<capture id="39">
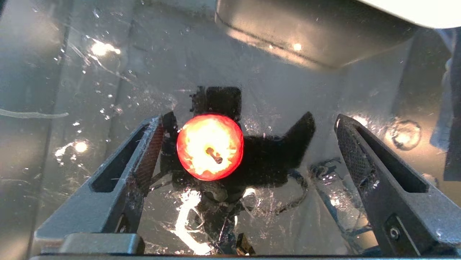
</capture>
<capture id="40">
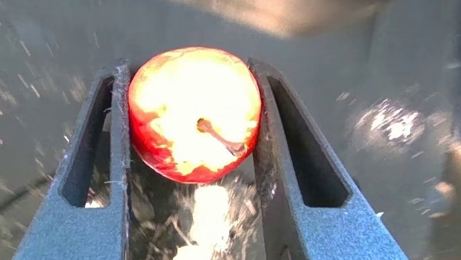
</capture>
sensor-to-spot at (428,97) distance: 9 inches.
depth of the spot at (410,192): 9 inches.
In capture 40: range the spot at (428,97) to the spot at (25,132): 7 inches.
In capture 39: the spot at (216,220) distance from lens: 6 inches.
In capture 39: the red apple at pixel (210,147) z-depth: 4 inches.
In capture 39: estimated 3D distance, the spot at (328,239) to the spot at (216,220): 3 inches.
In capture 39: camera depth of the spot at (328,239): 6 inches.
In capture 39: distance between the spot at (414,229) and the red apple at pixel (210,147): 3 inches.
